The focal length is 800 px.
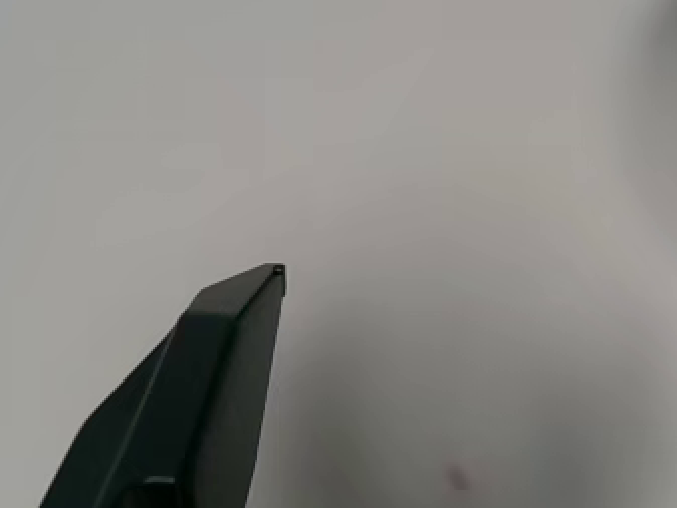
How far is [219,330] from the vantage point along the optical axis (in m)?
0.102

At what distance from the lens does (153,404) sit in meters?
0.090

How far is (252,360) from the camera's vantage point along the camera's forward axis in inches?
4.32

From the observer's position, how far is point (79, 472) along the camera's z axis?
0.270 ft

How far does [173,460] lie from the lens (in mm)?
83
